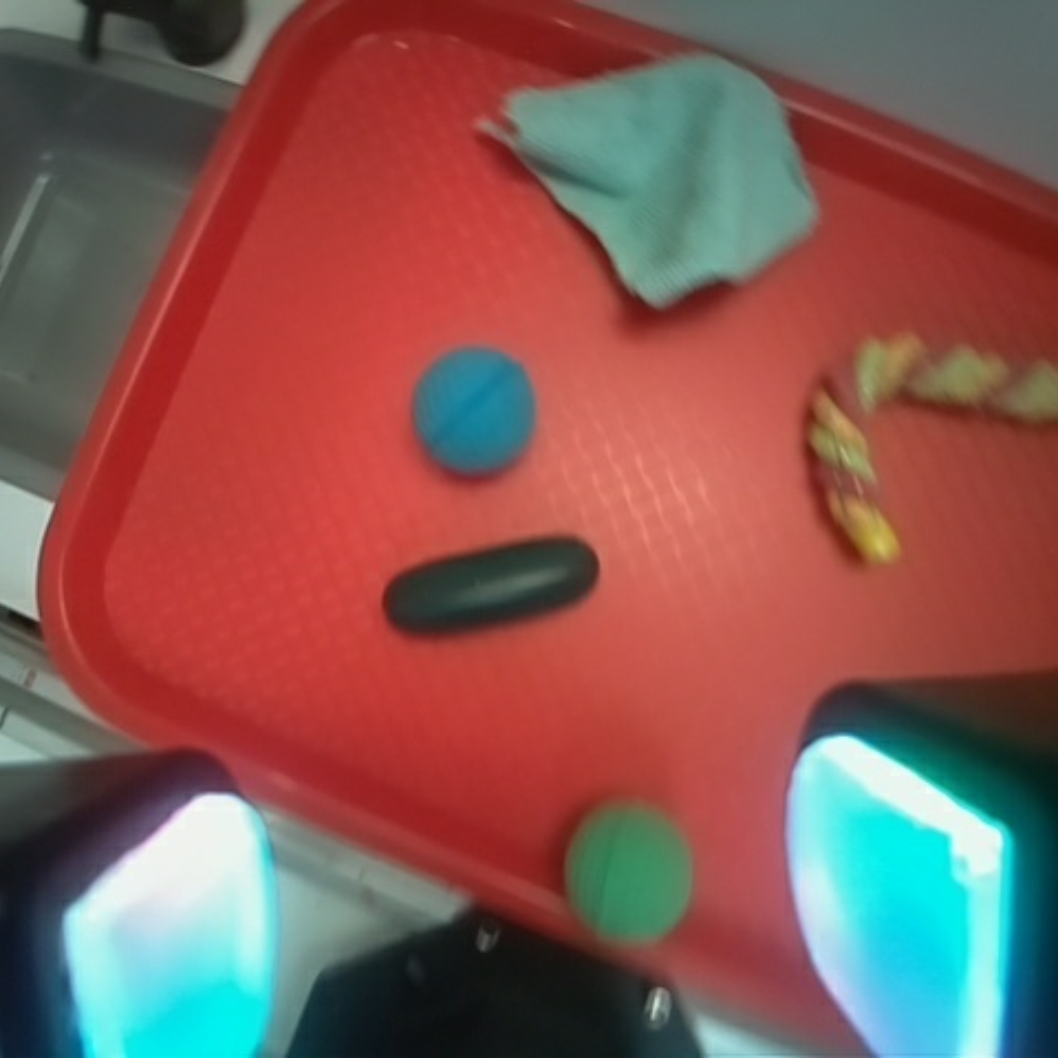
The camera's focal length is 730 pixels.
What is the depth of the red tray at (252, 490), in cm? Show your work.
Actual span ≈ 34.2 cm
Edges: (158, 280), (1037, 664)
Span in pixels = √((1037 - 158)² + (664 - 280)²) = 959 px
Depth = focal length × actual span / span in pixels = 730 × 34.2 / 959 = 26.0 cm
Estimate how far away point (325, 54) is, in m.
0.267
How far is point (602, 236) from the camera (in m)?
0.252
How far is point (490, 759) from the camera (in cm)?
25.2
